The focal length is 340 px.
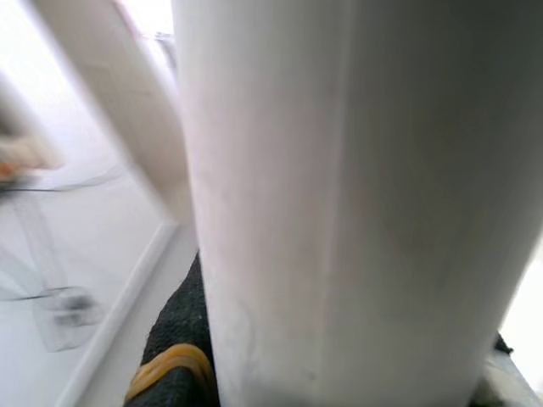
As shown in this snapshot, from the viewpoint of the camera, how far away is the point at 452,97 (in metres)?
0.041

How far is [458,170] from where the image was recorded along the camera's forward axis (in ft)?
0.144

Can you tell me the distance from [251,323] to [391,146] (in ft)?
0.128

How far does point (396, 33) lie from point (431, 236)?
27 mm

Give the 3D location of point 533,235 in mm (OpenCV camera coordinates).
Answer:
(40, 6, 52)

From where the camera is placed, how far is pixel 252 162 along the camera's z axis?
49 mm

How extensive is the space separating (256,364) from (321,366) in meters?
0.013

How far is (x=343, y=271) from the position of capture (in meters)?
0.052

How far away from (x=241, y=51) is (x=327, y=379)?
0.056m

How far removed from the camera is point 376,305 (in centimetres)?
5.3

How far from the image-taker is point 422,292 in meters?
0.052

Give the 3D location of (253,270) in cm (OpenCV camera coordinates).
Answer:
(-0.3, 1.2, 5.6)

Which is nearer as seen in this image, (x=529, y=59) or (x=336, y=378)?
(x=529, y=59)

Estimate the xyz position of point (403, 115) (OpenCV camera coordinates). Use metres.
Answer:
(0.016, -0.010, 0.042)

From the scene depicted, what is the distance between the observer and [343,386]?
0.200 feet

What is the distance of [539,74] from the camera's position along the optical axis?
0.134 ft

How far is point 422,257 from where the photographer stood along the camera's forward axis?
49mm

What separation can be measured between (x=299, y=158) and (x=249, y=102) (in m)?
0.010

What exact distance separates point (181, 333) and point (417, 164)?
5.4cm
